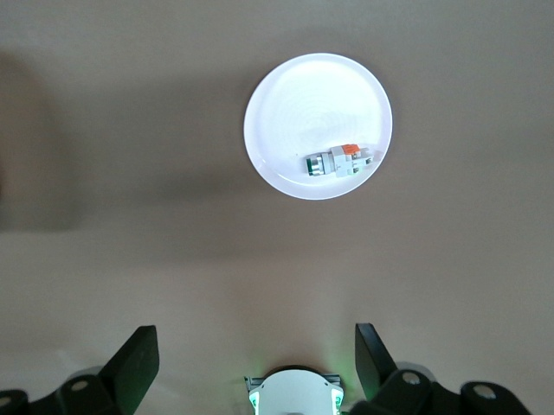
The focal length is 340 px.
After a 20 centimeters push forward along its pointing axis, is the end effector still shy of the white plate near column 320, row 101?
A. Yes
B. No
A
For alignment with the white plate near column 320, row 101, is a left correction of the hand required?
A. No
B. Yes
A
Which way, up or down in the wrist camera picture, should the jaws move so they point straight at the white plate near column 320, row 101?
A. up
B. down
A
